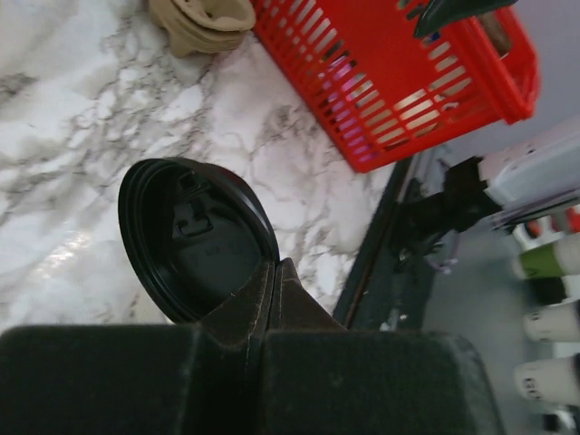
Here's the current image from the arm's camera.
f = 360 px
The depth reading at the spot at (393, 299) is 20.2 in.
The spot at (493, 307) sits 27.7 in from the camera.
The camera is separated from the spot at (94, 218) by 11.6 in.
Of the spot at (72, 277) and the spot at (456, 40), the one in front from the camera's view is the spot at (72, 277).
